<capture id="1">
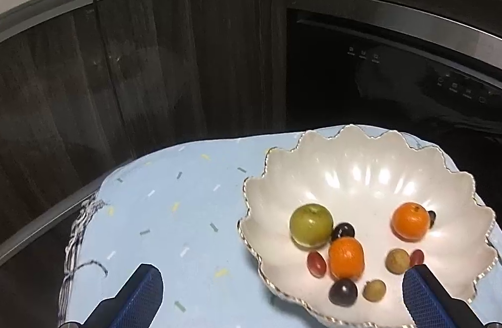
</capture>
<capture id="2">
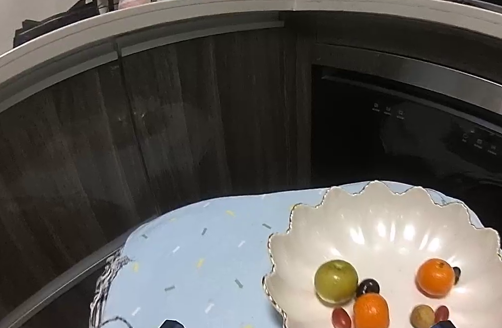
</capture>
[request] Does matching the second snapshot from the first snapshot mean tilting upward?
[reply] yes
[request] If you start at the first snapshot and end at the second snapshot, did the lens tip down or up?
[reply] up
